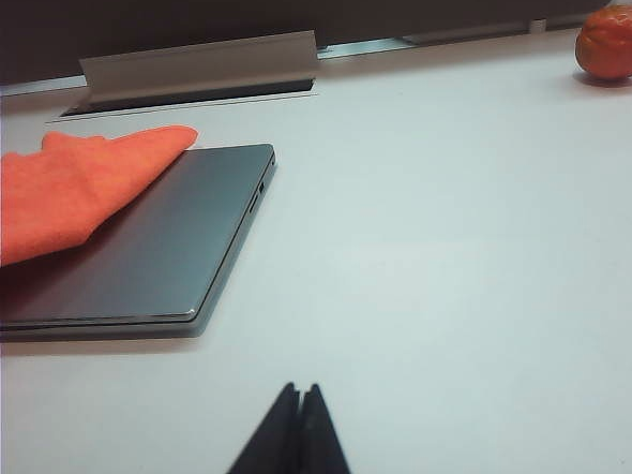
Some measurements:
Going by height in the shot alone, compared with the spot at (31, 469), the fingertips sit higher.
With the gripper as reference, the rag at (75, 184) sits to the left.
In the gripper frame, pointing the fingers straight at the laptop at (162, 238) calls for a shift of 14 cm left and 12 cm down.
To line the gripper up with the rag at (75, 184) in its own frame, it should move 22 cm left and 10 cm down.
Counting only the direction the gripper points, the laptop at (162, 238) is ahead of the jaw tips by 24 cm.
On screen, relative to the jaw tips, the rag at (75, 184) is higher.
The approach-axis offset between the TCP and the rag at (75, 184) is 28 cm.
